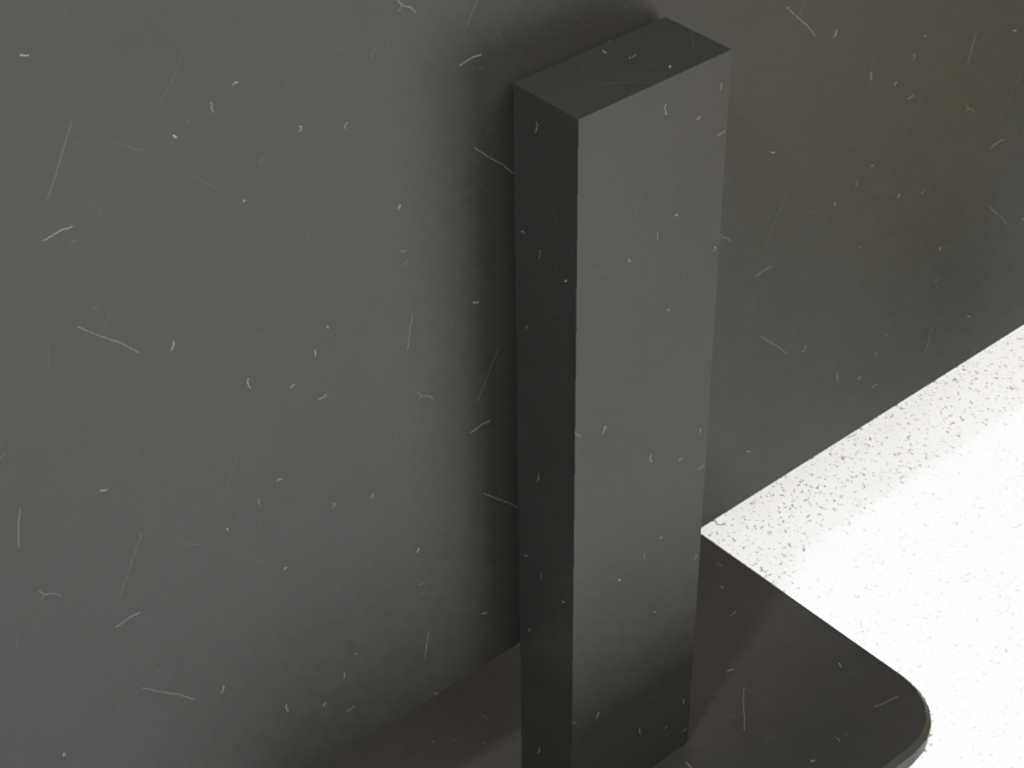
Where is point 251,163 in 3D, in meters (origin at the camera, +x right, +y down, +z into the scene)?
(-0.061, -0.052, 0.462)

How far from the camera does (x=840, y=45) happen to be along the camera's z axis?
59.8 cm

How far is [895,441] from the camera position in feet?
2.72

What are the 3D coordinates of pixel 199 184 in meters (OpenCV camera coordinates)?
(-0.072, -0.046, 0.454)

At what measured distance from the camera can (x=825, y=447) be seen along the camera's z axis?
70.8cm

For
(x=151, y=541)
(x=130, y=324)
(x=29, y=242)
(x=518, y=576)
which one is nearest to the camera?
(x=29, y=242)

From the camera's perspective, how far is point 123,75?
42.5 centimetres

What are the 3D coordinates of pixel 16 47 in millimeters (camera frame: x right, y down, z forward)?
(-102, -69, 404)

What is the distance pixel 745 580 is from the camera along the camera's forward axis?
74.9 cm

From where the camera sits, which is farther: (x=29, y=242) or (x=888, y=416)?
(x=888, y=416)

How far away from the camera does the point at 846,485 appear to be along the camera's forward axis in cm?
80.7

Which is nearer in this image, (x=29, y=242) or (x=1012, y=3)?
(x=29, y=242)

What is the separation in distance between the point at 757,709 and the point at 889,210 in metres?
0.18

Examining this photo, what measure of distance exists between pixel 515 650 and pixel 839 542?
0.15m

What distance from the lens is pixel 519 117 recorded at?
0.51 meters

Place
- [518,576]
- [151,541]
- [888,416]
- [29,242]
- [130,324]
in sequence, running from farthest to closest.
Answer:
1. [888,416]
2. [518,576]
3. [151,541]
4. [130,324]
5. [29,242]

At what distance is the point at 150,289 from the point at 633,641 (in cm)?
23.4

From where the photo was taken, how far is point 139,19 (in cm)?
42.1

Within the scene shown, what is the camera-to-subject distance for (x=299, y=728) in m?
0.58

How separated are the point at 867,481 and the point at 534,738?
0.737ft

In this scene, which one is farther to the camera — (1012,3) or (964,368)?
(964,368)
